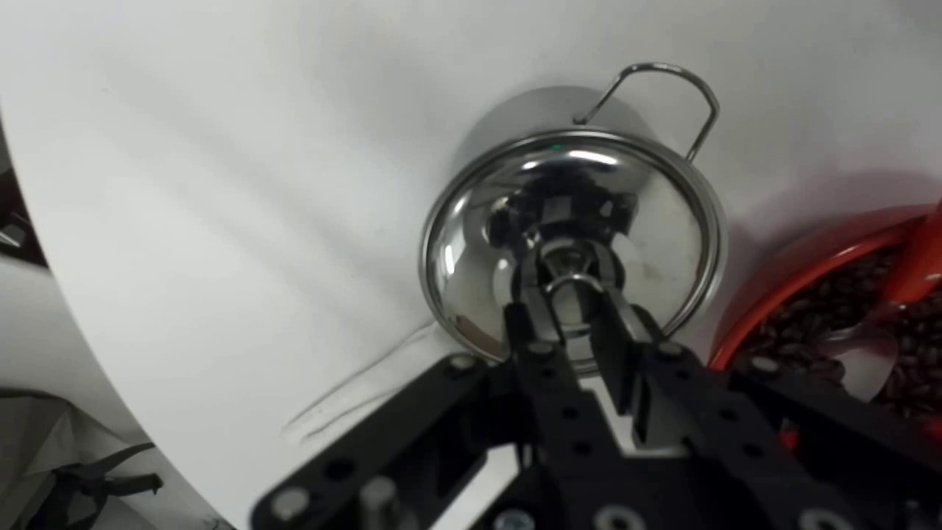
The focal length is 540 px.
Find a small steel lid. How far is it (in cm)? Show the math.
Location: (593, 174)
Edges: (420, 261), (722, 213)
Apparent size = √((722 - 420)² + (261 - 213)²) = 306 px
Actual size ≈ 10.5 cm
Distance from the camera = focal length · actual size / apparent size = 540 · 10.5 / 306 = 18.5 cm
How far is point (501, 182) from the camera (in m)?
0.179
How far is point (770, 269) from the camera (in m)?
0.211
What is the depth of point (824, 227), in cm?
22.5
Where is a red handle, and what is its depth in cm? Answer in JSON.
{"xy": [914, 277], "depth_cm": 17.4}
